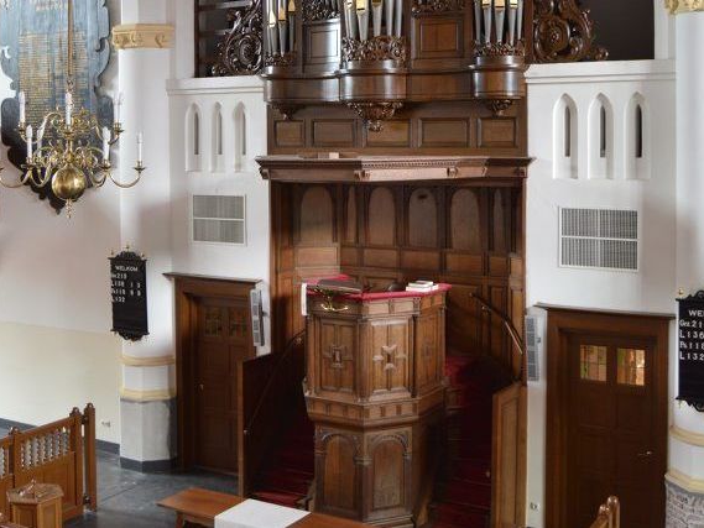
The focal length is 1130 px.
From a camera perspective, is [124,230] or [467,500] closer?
[467,500]

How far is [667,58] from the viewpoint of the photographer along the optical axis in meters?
11.0

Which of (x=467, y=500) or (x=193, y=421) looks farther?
(x=193, y=421)

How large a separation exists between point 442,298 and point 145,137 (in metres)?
4.41

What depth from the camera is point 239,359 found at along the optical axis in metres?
14.1

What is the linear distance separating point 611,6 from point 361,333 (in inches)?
177

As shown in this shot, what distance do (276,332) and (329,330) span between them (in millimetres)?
2049

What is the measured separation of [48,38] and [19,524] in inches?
294

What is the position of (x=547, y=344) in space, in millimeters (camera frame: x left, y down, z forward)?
(-2025, 833, 11696)

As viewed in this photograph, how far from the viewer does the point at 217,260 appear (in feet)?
45.6

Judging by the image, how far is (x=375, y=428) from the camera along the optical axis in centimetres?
1153

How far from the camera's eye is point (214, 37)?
46.6ft

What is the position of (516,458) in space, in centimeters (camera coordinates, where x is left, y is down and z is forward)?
(-172, 203, 1179)

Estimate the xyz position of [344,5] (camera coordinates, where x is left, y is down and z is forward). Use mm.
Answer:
(79, -2759, 12023)

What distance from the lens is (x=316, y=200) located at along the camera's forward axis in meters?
13.7

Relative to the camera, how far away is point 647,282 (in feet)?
36.5

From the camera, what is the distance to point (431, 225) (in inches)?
518

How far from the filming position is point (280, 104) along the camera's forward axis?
12984mm

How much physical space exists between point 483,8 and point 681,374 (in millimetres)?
4179

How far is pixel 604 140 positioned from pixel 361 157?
99.2 inches

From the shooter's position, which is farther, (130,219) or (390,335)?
(130,219)
